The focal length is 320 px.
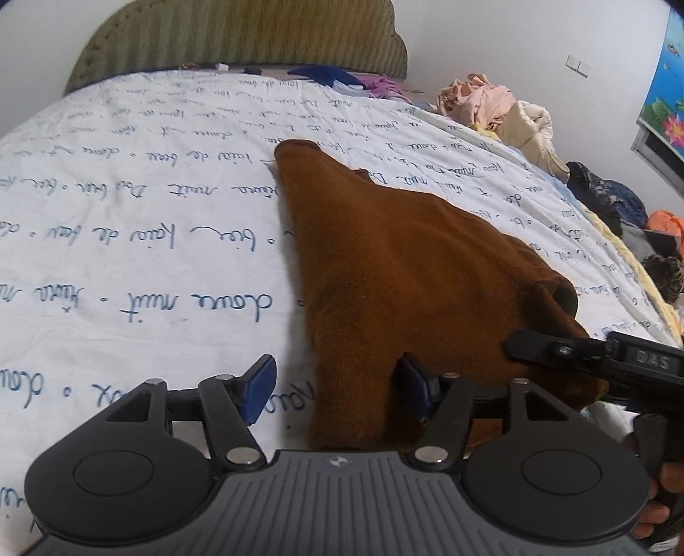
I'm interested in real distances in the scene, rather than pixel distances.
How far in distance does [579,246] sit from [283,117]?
496 millimetres

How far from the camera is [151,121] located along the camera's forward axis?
33.0cm

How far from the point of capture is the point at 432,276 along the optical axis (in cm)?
19.4

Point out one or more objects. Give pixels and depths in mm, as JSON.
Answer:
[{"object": "brown knit garment", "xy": [397, 265], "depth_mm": 187}, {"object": "olive striped headboard", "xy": [240, 38], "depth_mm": 967}]

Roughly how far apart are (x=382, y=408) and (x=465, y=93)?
124.2 cm

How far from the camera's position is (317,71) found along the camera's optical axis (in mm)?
1004

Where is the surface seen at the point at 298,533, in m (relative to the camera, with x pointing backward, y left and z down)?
(-0.041, 0.007, 0.041)

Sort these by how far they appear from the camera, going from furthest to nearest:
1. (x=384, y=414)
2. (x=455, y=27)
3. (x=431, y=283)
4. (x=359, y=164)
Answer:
(x=455, y=27)
(x=359, y=164)
(x=431, y=283)
(x=384, y=414)

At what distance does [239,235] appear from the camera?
232mm

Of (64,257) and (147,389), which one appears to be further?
(64,257)

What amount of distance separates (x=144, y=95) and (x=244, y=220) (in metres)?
0.39

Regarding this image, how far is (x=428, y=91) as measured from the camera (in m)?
1.92

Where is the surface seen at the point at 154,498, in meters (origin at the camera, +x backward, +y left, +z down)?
(-0.044, 0.035, 0.041)

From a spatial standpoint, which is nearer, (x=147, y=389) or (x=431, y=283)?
(x=147, y=389)

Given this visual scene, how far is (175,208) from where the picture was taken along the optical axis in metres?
0.23

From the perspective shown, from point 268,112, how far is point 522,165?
1.690 ft

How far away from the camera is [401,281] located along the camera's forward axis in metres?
0.18

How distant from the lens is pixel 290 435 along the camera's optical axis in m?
0.14
